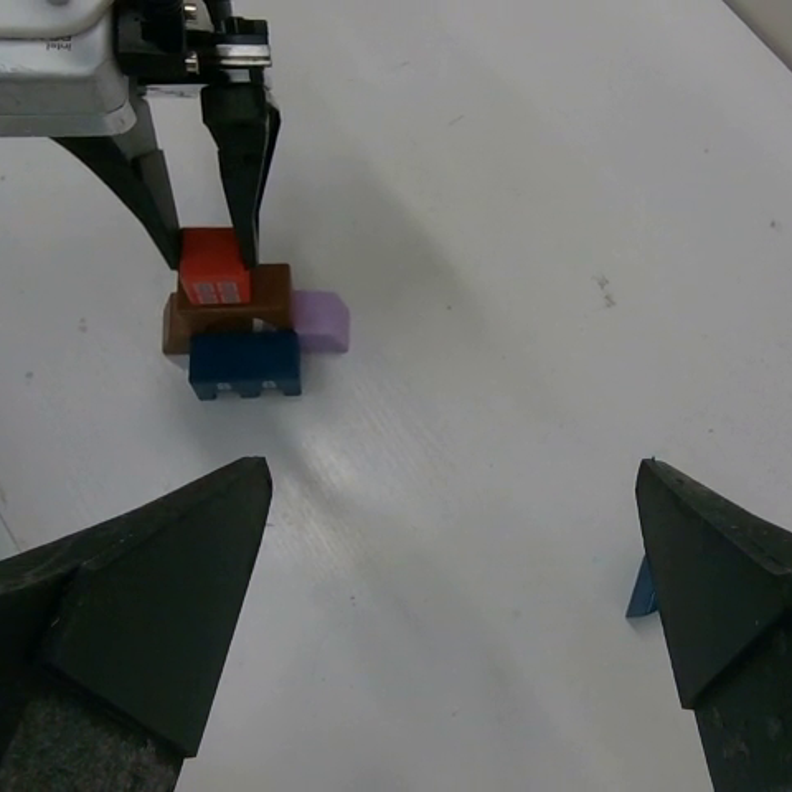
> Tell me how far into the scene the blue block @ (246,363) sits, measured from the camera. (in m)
0.365 m
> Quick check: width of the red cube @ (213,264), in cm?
3.2 cm
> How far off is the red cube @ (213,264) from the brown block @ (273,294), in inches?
1.6 in
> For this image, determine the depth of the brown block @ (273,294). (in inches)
13.9 in
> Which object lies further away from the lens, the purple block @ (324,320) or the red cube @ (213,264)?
the purple block
